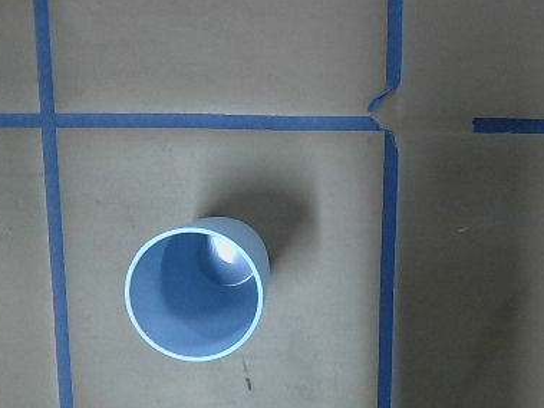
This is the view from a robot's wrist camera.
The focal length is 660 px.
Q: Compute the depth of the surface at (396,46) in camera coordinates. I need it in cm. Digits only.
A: 44.7
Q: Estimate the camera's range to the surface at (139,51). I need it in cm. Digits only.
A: 47.0
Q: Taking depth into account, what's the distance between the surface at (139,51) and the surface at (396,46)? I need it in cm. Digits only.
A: 17.5
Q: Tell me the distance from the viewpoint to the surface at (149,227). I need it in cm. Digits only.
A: 49.0
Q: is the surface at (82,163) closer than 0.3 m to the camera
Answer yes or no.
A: no
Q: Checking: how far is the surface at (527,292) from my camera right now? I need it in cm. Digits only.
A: 46.0
